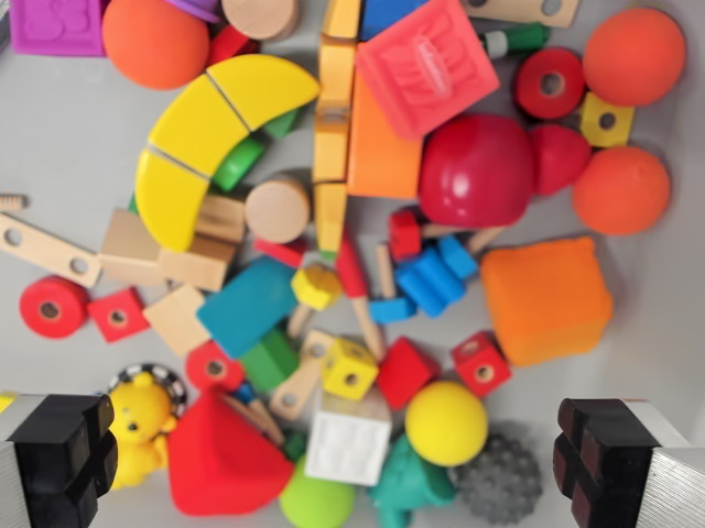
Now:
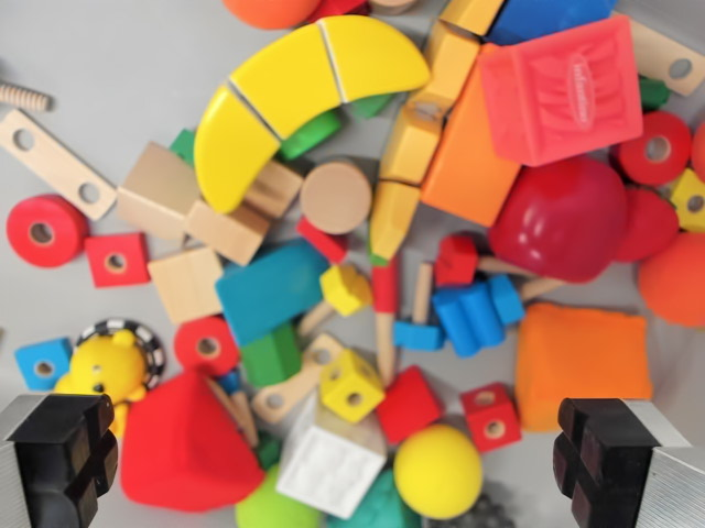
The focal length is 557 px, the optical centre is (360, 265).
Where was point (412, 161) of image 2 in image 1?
[330, 161]
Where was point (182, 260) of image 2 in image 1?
[169, 300]
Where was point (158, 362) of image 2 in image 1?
[179, 392]
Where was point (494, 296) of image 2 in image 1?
[444, 257]
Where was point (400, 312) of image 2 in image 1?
[372, 293]
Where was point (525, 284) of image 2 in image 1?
[471, 238]
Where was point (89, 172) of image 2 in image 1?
[73, 248]
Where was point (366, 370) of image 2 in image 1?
[357, 351]
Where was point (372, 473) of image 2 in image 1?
[384, 439]
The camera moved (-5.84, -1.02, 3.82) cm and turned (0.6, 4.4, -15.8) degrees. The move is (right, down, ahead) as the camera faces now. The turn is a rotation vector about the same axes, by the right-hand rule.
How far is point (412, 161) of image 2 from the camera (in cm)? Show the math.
Same point in image 1: (330, 161)
Lens distortion: small
Corrected for the turn = (330, 161) rotated by (-0.6, -4.4, 15.8) degrees = (316, 156)
Shift in x = 316 - 412 = -96 px
Pixels from centre = 316 - 360 = -44 px
Depth = (focal length * move right - pixels from centre * move ahead) / shift = (557 * (-5.84) - (-44) * 3.82) / (-96) = (-3252.88 - (-168.08)) / (-96) = -3084.8 / (-96) = 32.1 cm
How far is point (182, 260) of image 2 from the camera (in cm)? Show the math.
Same point in image 1: (169, 300)
Lens distortion: small
Corrected for the turn = (169, 300) rotated by (-0.6, -4.4, 15.8) degrees = (117, 246)
Shift in x = 117 - 182 = -65 px
Pixels from centre = 117 - 360 = -243 px
Depth = (focal length * move right - pixels from centre * move ahead) / shift = (557 * (-5.84) - (-243) * 3.82) / (-65) = (-3252.88 - (-928.26)) / (-65) = -2324.62 / (-65) = 35.8 cm
